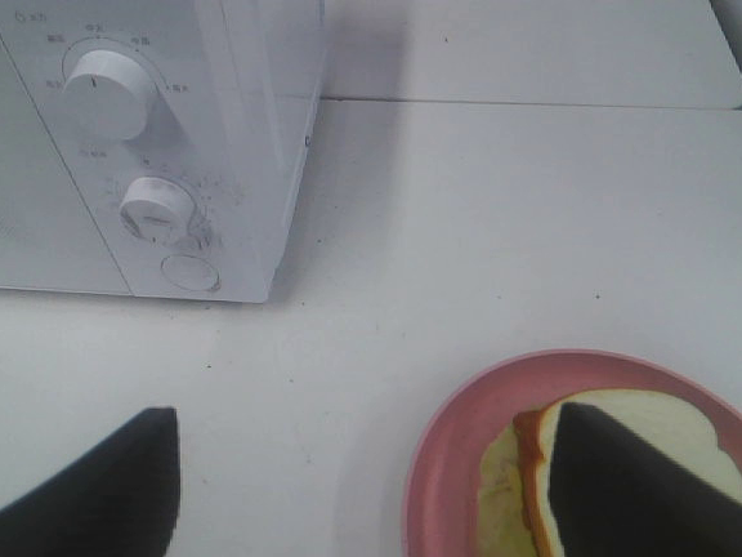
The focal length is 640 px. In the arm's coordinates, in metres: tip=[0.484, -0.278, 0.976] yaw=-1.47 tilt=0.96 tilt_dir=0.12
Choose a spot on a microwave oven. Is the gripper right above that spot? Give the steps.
Microwave oven: pixel (132, 134)
Going straight down, the gripper lands: below the image
Offset right in the image ≈ -0.108 m
Offset up in the image ≈ 0.185 m
Image right, in the arm's axes = (cos(yaw), sin(yaw)) = (cos(-1.47), sin(-1.47)) = (0.101, -0.995)
Image up, in the arm's axes = (-sin(yaw), cos(yaw)) = (0.995, 0.101)
Move = offset right · image right + offset up · image up = -0.108 · (0.101, -0.995) + 0.185 · (0.995, 0.101) = (0.173, 0.126) m
Target = tip + move = (0.484, -0.278) + (0.173, 0.126) = (0.657, -0.152) m
Distance to move = √(0.173² + 0.126²) = 0.214 m
Lined up (within 0.02 m)? 0.214 ≥ 0.02, so no
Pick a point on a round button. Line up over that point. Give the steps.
Round button: pixel (110, 93)
Going straight down, the gripper lands: below the image
Offset right in the image ≈ -0.111 m
Offset up in the image ≈ 0.187 m
Image right, in the arm's axes = (cos(yaw), sin(yaw)) = (cos(-1.47), sin(-1.47)) = (0.101, -0.995)
Image up, in the arm's axes = (-sin(yaw), cos(yaw)) = (0.995, 0.101)
Move = offset right · image right + offset up · image up = -0.111 · (0.101, -0.995) + 0.187 · (0.995, 0.101) = (0.175, 0.129) m
Target = tip + move = (0.484, -0.278) + (0.175, 0.129) = (0.659, -0.149) m
Distance to move = √(0.175² + 0.129²) = 0.217 m
Already lined up (within 0.02 m)? 0.217 ≥ 0.02, so no
